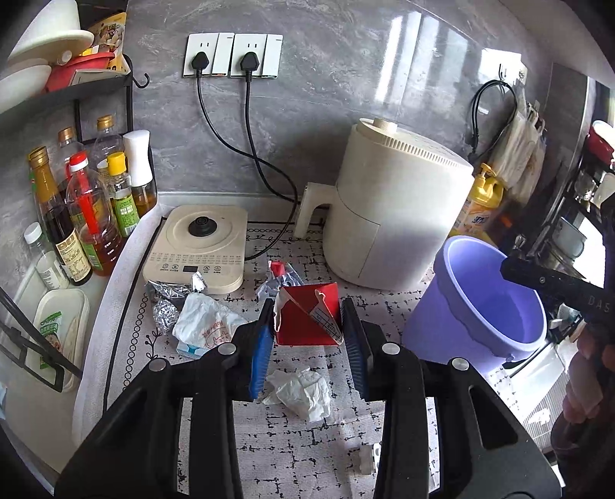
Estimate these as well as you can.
Farther one, the crumpled tissue at (301, 393) or the spot at (420, 211)?
Options: the crumpled tissue at (301, 393) | the spot at (420, 211)
the spot at (420, 211)
At what distance from the camera does the red carton at (307, 318) appear?
Options: 6.4 cm | 17.6 cm | 29.0 cm | 10.6 cm
10.6 cm
I'd like to know which is nearer the camera: the spot at (477, 142) or the spot at (459, 89).
Options: the spot at (477, 142) | the spot at (459, 89)
the spot at (459, 89)
Any idea how far the spot at (408, 194) is from the spot at (477, 142)?
Options: 165.0 cm | 82.6 cm | 41.3 cm | 329.7 cm
41.3 cm
camera to the spot at (182, 234) longer than camera to the spot at (408, 194)?
Options: Yes | No
Yes
Would you say the spot at (371, 164) or the spot at (278, 188) is farther from the camera?
Options: the spot at (371, 164) | the spot at (278, 188)
the spot at (278, 188)
